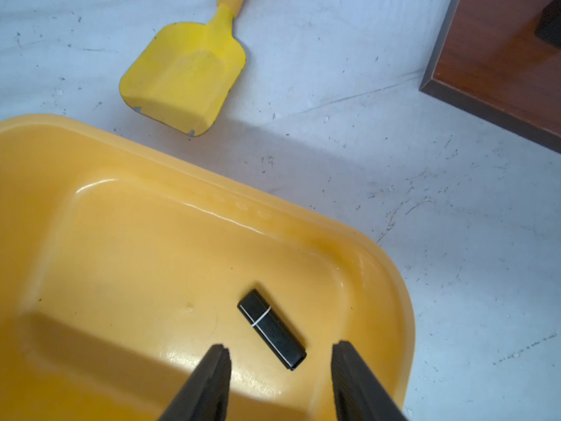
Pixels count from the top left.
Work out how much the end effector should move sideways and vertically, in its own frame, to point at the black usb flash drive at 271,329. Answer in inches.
0.2 left and 2.1 down
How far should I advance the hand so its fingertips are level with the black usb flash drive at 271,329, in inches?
2.2
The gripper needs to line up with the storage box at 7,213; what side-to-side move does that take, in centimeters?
17.1 left
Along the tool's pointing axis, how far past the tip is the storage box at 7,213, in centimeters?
7.5
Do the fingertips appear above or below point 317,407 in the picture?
Above
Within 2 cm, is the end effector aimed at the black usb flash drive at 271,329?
No
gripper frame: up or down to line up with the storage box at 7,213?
up
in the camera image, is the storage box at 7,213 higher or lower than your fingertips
Higher
